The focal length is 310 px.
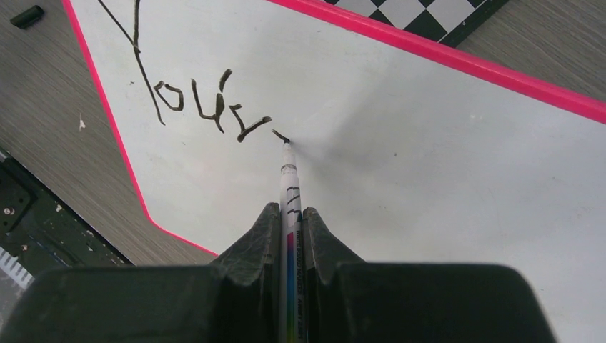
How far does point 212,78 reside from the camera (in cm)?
17.9

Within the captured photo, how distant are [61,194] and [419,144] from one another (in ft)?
1.519

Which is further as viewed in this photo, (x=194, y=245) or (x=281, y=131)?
(x=194, y=245)

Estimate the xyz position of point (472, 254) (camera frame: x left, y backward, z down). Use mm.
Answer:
(-113, -199, 52)

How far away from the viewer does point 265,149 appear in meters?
0.204

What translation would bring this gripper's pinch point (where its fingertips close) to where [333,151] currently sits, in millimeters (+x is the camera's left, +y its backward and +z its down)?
(-23, -34, -32)

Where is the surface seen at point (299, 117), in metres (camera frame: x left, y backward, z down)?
(0.000, -0.175, -0.033)

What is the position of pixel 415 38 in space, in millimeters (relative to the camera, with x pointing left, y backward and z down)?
(-48, -126, -56)

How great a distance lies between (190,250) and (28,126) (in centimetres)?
28.2

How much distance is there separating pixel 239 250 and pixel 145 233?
36.3 cm

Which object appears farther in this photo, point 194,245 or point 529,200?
point 194,245

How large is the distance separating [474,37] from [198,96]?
1.030 ft

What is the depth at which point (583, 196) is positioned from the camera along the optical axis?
145 mm

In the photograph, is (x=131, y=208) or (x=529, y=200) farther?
(x=131, y=208)

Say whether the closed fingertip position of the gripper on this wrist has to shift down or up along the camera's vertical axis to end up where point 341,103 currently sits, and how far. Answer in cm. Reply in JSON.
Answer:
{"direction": "up", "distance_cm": 5.5}

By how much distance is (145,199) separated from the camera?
32.5 centimetres

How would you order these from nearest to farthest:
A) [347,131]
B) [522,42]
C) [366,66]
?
[366,66], [347,131], [522,42]

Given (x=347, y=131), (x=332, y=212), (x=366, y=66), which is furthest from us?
(x=332, y=212)

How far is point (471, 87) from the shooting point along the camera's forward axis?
0.424 ft

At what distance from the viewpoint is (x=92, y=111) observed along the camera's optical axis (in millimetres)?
403

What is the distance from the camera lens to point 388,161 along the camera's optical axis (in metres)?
0.173

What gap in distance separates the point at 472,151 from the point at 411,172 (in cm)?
3.3

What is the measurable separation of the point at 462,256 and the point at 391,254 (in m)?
0.048

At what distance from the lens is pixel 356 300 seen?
3.5cm

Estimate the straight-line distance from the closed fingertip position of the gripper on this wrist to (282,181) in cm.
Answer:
1.6

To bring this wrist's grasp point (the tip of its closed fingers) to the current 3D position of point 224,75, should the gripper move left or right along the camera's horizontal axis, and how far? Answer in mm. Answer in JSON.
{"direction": "left", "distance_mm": 39}

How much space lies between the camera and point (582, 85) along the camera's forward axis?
0.328m
